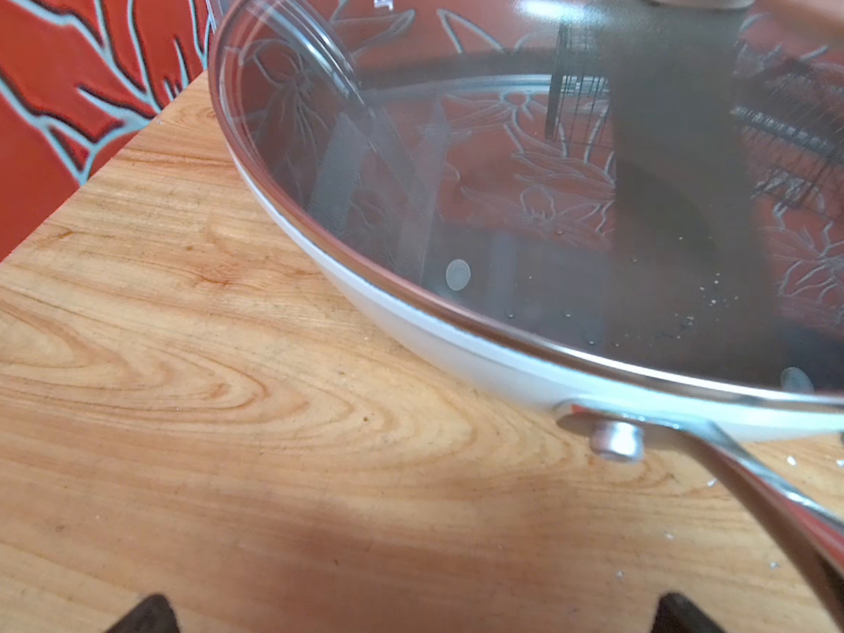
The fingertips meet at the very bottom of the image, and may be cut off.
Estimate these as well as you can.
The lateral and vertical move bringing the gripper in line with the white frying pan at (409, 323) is 1 mm to the left and 45 mm up.
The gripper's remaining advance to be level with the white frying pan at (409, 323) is 32 mm.
